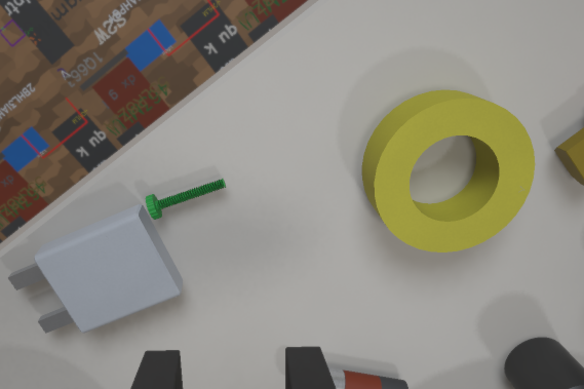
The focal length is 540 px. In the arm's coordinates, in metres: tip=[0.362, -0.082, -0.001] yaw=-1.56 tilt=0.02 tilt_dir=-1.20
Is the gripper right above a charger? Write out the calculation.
Charger: pixel (104, 271)
Where the gripper would land: (231, 236)
Gap right in the picture: about -0.049 m
Gap up in the picture: about -0.007 m
Picture right, in the arm's axes = (cos(yaw), sin(yaw)) = (cos(-1.56), sin(-1.56)) = (0.011, -1.000)
Picture up, in the arm's axes = (-sin(yaw), cos(yaw)) = (1.000, 0.011)
Move = gap right * picture right + gap up * picture up = -0.049 * (0.011, -1.000) + (-0.007) * (1.000, 0.011) = (-0.008, 0.049) m
Target = tip + move = (0.362, -0.082) + (-0.008, 0.049) = (0.354, -0.033) m
Distance to move = sqrt((-0.008)^2 + 0.049^2) = 0.050 m
Lined up (within 0.02 m)? 0.050 >= 0.02, so no
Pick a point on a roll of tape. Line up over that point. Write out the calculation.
Roll of tape: pixel (483, 190)
Where the gripper would land: (231, 236)
Gap right in the picture: about 0.094 m
Gap up in the picture: about 0.021 m
Picture right, in the arm's axes = (cos(yaw), sin(yaw)) = (cos(-1.56), sin(-1.56)) = (0.011, -1.000)
Picture up, in the arm's axes = (-sin(yaw), cos(yaw)) = (1.000, 0.011)
Move = gap right * picture right + gap up * picture up = 0.094 * (0.011, -1.000) + 0.021 * (1.000, 0.011) = (0.022, -0.094) m
Target = tip + move = (0.362, -0.082) + (0.022, -0.094) = (0.384, -0.176) m
Distance to move = sqrt(0.022^2 + (-0.094)^2) = 0.097 m
Lined up before the move (within 0.02 m)? 0.097 >= 0.02, so no
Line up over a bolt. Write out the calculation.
Bolt: pixel (180, 197)
Where the gripper would land: (231, 236)
Gap right in the picture: about -0.019 m
Gap up in the picture: about 0.019 m
Picture right, in the arm's axes = (cos(yaw), sin(yaw)) = (cos(-1.56), sin(-1.56)) = (0.011, -1.000)
Picture up, in the arm's axes = (-sin(yaw), cos(yaw)) = (1.000, 0.011)
Move = gap right * picture right + gap up * picture up = -0.019 * (0.011, -1.000) + 0.019 * (1.000, 0.011) = (0.019, 0.019) m
Target = tip + move = (0.362, -0.082) + (0.019, 0.019) = (0.381, -0.063) m
Distance to move = sqrt(0.019^2 + 0.019^2) = 0.027 m
Lined up before the move (within 0.02 m)? 0.027 >= 0.02, so no
